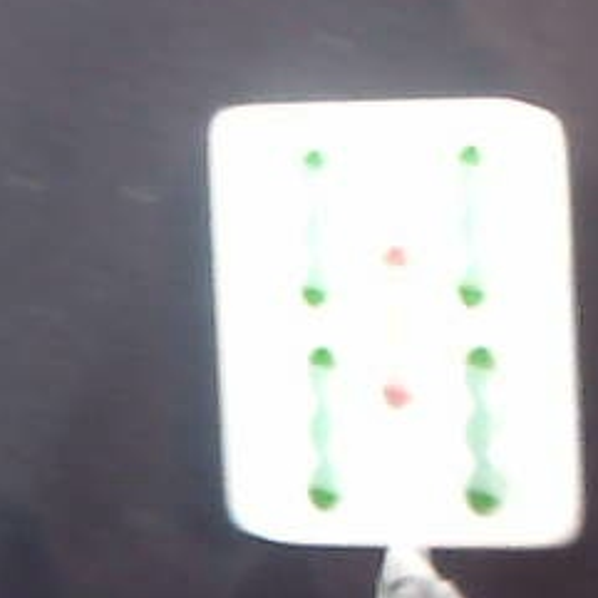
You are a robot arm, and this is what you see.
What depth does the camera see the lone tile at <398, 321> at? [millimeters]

116 mm

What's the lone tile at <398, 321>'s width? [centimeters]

3.7 cm

